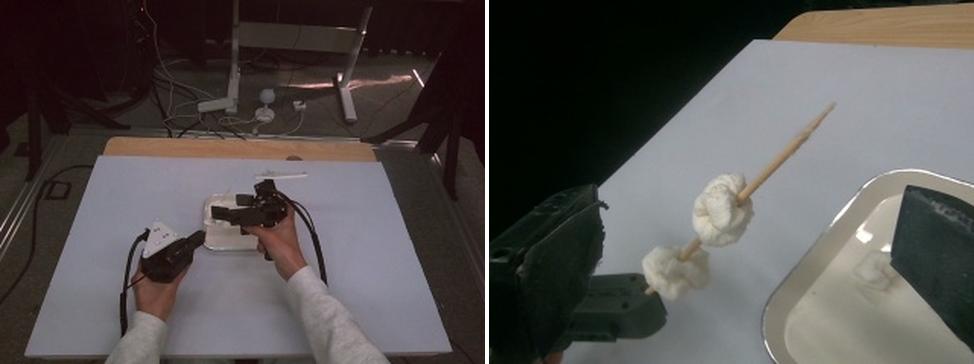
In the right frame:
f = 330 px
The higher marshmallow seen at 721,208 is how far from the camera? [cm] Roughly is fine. 10 centimeters.
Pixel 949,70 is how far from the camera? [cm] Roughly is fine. 28 centimeters.
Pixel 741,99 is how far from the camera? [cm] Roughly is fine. 41 centimeters.
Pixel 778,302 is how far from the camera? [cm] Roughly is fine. 21 centimeters.
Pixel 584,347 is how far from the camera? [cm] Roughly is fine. 28 centimeters.
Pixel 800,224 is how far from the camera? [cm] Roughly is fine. 26 centimeters.
